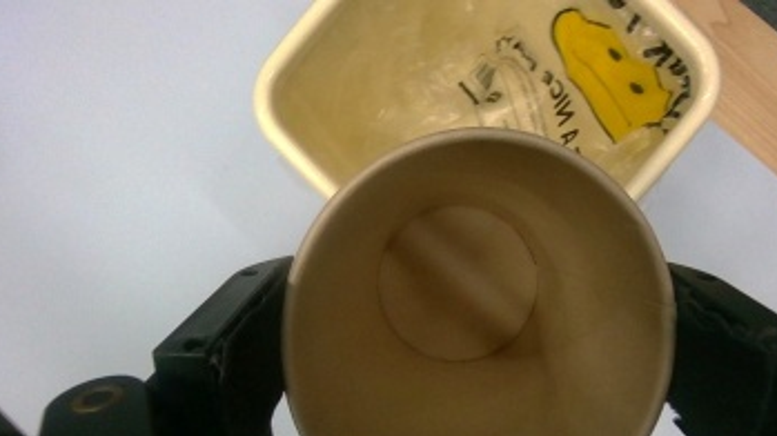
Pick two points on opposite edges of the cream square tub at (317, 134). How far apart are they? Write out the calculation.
True size ~ 19.2 cm
Edges: (254, 98), (715, 98)
Apparent size = 715 - 254 = 461 px
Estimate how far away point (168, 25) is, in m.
0.354
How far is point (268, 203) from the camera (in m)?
0.349
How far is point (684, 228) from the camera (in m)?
0.343
